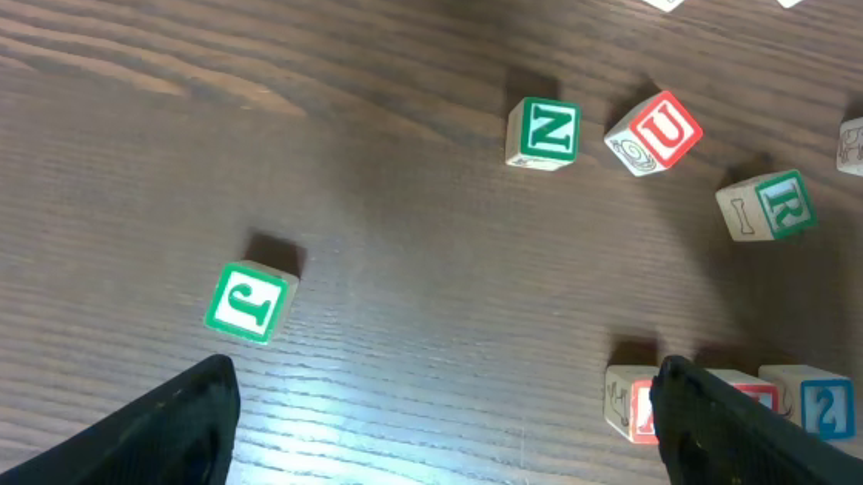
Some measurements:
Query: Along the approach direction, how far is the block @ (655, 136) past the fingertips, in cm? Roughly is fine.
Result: 17cm
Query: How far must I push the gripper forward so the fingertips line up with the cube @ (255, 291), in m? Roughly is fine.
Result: 0.11m
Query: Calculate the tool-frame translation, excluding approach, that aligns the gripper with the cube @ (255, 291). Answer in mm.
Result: Left 82mm, down 59mm
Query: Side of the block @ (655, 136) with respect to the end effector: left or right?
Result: Right
